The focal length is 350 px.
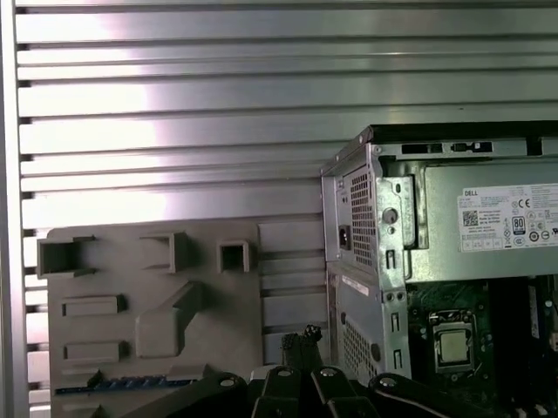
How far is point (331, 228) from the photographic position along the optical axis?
0.368 metres

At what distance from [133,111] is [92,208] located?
11.2 cm

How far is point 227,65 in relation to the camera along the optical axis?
1.241 feet

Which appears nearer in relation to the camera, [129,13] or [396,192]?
[396,192]

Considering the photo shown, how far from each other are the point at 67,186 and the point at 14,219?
6.3 cm

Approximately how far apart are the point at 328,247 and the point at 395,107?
0.581 feet

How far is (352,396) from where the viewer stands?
0.098 metres

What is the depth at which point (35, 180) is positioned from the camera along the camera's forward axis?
361 mm

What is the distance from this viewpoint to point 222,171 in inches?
14.69

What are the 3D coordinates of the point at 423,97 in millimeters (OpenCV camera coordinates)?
(166, -134, 393)

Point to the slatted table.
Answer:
(175, 114)

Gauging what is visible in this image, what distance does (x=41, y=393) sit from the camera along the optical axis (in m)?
0.354

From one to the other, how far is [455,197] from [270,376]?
0.178 meters

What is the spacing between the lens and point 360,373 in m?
0.258

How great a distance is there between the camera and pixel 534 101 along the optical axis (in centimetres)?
40.2

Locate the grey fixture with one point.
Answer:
(158, 297)

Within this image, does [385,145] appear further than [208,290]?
No

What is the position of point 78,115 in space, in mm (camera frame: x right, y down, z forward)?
(-214, -105, 366)
